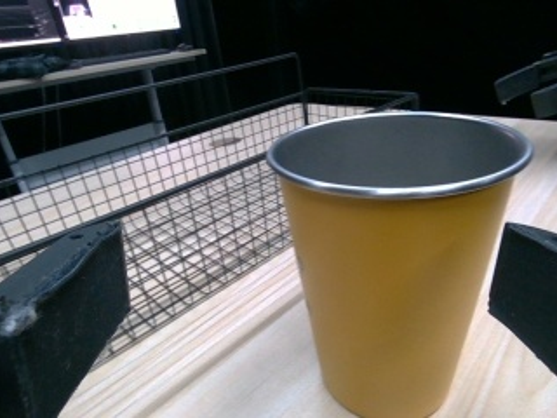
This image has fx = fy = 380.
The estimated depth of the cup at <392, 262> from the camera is 10.7 centimeters.
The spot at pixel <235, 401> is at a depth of 17.5 centimeters.
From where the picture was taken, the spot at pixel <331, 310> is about 13.1 centimeters away.
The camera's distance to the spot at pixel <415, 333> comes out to 12.3 centimeters.
